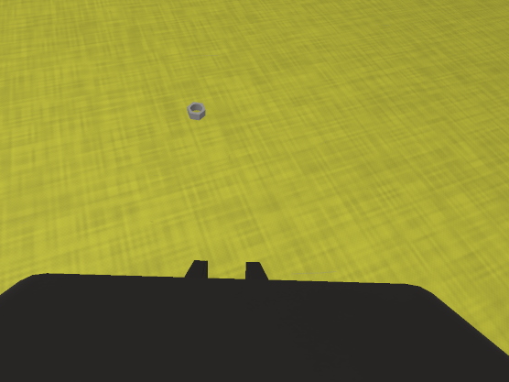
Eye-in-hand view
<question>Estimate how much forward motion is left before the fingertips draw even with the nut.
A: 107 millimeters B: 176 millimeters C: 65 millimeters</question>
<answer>C</answer>
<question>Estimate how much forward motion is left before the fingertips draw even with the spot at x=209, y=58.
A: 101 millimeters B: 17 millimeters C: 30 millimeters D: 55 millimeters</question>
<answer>A</answer>
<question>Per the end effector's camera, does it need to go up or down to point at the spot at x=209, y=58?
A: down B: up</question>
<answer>B</answer>
